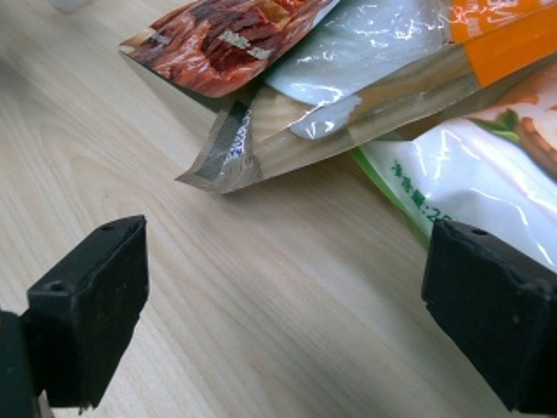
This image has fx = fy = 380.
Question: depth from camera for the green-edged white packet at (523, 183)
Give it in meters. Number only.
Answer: 0.105

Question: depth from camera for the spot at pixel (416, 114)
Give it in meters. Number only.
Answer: 0.121

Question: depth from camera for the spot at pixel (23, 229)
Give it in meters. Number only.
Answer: 0.183

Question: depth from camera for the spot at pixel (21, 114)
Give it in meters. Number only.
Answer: 0.233

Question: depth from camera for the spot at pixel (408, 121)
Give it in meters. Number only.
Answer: 0.122

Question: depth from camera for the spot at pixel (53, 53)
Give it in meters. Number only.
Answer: 0.266

